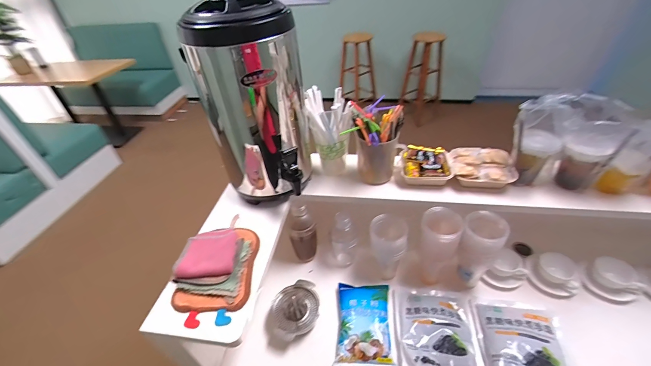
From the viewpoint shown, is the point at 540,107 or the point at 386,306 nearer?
the point at 540,107

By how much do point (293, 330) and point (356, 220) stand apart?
33.0 cm

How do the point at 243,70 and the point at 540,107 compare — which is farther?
the point at 540,107

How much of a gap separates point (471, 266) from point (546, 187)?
0.285 m

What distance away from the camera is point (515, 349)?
68.0cm

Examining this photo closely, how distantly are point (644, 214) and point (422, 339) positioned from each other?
603mm

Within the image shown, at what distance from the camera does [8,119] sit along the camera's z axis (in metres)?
2.022

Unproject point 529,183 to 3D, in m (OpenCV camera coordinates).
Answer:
(0.546, 0.002, 0.799)

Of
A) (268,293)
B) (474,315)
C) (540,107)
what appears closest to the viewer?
(540,107)

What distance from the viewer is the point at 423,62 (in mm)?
2618

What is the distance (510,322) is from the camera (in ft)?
2.397

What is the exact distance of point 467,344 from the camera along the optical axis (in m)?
0.721

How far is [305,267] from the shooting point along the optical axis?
94.3 centimetres

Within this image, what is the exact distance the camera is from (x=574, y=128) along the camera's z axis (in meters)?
0.651

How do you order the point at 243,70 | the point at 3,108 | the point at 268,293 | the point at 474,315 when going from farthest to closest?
the point at 3,108, the point at 268,293, the point at 474,315, the point at 243,70

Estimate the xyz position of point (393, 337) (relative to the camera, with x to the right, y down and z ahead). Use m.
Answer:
(0.170, 0.386, 0.745)

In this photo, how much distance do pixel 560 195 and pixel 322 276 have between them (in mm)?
689

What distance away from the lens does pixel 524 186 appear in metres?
0.795

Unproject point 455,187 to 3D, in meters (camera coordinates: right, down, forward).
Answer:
(0.347, 0.012, 0.796)

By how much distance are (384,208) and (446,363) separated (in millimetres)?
383

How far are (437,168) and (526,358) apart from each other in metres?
0.480

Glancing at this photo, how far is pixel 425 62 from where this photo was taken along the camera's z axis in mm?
2596
